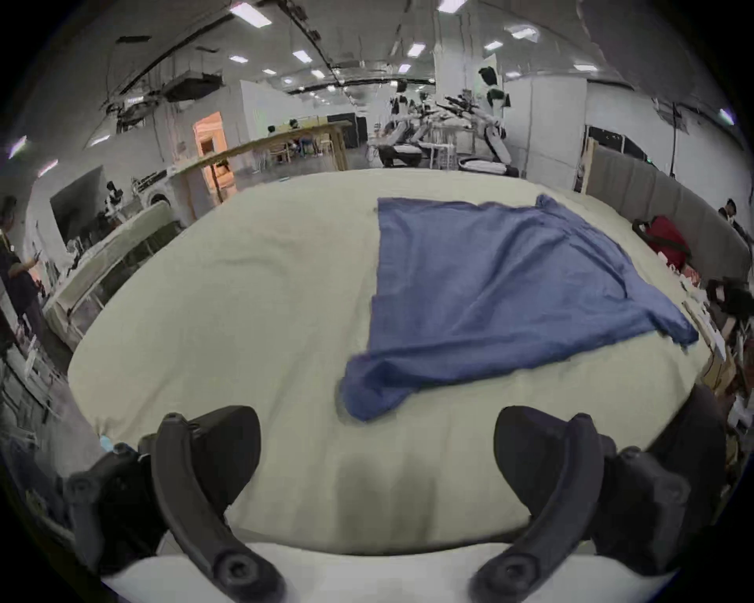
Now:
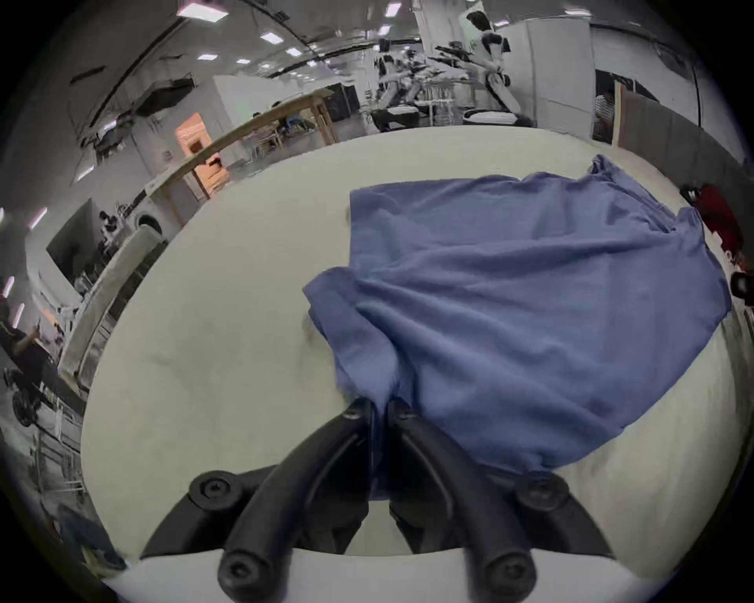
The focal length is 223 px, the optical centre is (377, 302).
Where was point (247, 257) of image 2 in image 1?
[308, 220]
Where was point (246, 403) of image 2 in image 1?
[327, 266]
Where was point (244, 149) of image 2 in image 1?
[253, 158]
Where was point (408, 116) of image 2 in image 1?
[412, 155]
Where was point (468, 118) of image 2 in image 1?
[463, 164]
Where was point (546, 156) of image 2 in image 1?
[507, 195]
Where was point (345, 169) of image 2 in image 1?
[368, 187]
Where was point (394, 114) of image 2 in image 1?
[399, 152]
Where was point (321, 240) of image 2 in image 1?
[361, 217]
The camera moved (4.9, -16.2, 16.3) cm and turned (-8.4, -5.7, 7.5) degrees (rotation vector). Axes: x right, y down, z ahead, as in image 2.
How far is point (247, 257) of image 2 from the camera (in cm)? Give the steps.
In image 1: (308, 220)
Lens distortion: too large to triangulate
Depth by eye ≈ 27.2 cm
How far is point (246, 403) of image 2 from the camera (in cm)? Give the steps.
In image 1: (327, 266)
Lens distortion: too large to triangulate
Depth by eye ≈ 13.7 cm
